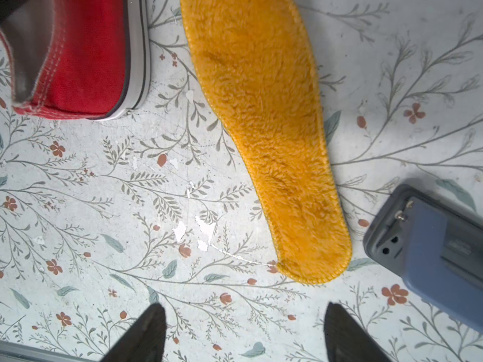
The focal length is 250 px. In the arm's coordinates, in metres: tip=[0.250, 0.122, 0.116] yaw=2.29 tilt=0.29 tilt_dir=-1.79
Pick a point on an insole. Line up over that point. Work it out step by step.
Insole: pixel (268, 127)
Spot straight below the gripper: (271, 216)
Error right in the image ≈ -0.004 m
Error up in the image ≈ 0.064 m
Image right, in the arm's axes = (cos(yaw), sin(yaw)) = (cos(2.29), sin(2.29)) = (-0.659, 0.752)
Image up, in the arm's axes = (-sin(yaw), cos(yaw)) = (-0.752, -0.659)
Move = error right × image right + error up × image up = -0.004 × (-0.659, 0.752) + 0.064 × (-0.752, -0.659) = (-0.045, -0.045) m
Target = tip + move = (0.250, 0.122) + (-0.045, -0.045) = (0.205, 0.077) m
Length of the move = √((-0.045)² + (-0.045)²) = 0.064 m
Lined up to begin with (within 0.02 m)? 0.064 ≥ 0.02, so no
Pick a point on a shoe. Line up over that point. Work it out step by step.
Shoe: pixel (78, 39)
Spot straight below the gripper: (271, 216)
Error right in the image ≈ -0.112 m
Error up in the image ≈ 0.112 m
Image right, in the arm's axes = (cos(yaw), sin(yaw)) = (cos(2.29), sin(2.29)) = (-0.659, 0.752)
Image up, in the arm's axes = (-sin(yaw), cos(yaw)) = (-0.752, -0.659)
Move = error right × image right + error up × image up = -0.112 × (-0.659, 0.752) + 0.112 × (-0.752, -0.659) = (-0.010, -0.158) m
Target = tip + move = (0.250, 0.122) + (-0.010, -0.158) = (0.240, -0.036) m
Length of the move = √((-0.010)² + (-0.158)²) = 0.158 m
Lined up to begin with (within 0.02 m)? 0.158 ≥ 0.02, so no
